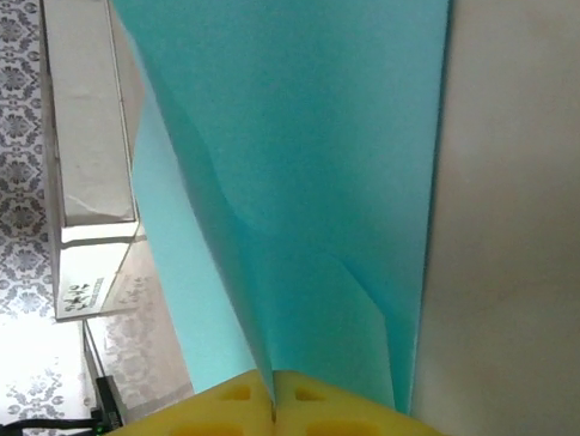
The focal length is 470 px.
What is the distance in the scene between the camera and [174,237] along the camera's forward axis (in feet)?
0.459

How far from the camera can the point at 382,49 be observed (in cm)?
7.8

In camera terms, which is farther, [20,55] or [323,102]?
[20,55]

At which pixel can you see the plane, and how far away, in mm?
(293, 140), 92 mm

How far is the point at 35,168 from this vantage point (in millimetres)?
601

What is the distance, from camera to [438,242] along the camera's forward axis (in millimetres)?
71

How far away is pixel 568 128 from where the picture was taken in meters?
0.053

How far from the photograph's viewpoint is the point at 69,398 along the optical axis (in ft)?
2.163

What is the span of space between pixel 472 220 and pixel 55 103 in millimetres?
261

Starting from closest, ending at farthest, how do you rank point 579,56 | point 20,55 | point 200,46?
point 579,56
point 200,46
point 20,55

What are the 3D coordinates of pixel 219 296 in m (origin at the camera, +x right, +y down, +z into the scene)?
(-0.019, 0.021, 0.127)

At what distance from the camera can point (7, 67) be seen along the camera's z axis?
1.878 ft

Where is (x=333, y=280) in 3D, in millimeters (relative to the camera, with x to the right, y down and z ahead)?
(8, 12, 90)

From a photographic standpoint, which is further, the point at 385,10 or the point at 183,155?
the point at 183,155

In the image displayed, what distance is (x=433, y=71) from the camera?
71mm

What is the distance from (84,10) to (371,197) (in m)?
0.285

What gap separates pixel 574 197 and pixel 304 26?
0.056m

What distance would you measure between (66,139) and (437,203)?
0.240 meters
